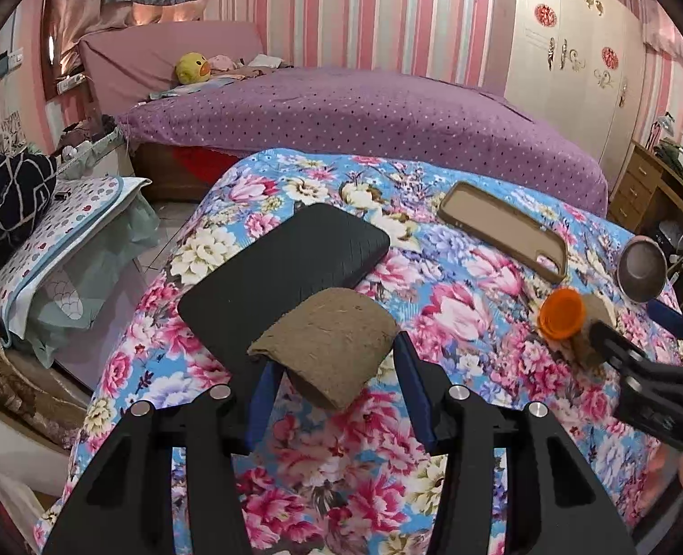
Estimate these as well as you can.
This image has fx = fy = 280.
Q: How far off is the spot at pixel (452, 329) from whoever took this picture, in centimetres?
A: 17.5
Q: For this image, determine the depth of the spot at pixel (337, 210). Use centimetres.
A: 23.1
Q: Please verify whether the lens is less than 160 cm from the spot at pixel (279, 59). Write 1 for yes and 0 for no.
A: 0
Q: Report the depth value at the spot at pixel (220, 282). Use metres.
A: 0.172
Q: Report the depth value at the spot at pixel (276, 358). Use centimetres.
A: 10.1
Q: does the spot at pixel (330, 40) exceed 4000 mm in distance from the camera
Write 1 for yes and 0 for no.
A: 0
